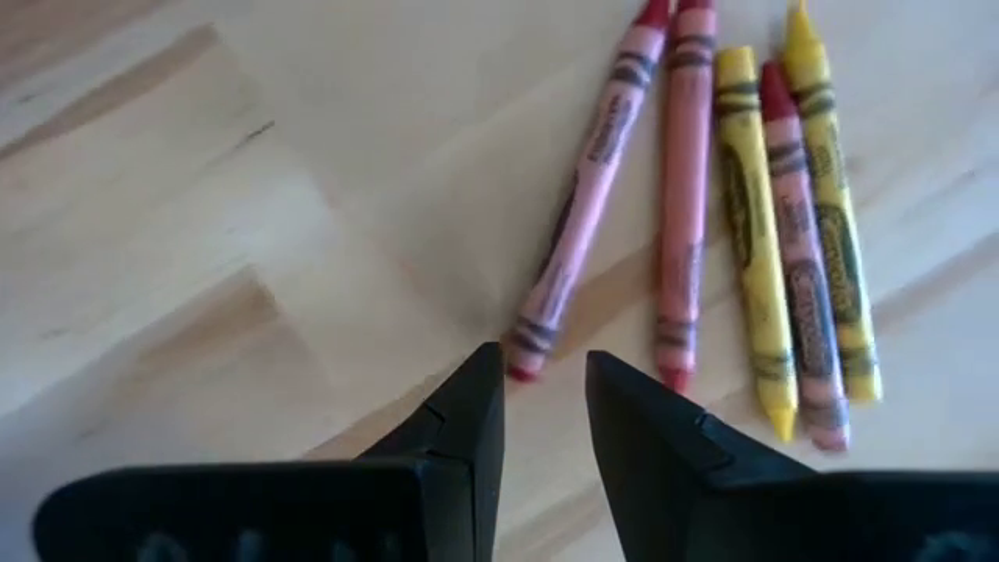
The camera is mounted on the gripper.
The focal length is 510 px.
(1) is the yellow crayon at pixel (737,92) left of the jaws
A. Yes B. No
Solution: B
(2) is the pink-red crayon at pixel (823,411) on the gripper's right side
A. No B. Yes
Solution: B
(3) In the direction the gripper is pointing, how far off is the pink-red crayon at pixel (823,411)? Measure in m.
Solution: 0.005 meters
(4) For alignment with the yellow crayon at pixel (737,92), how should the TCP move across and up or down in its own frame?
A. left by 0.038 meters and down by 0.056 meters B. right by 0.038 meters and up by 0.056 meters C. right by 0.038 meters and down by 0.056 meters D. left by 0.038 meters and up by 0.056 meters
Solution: B
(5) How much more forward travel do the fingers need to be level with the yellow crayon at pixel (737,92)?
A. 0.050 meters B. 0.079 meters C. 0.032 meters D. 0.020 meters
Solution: D
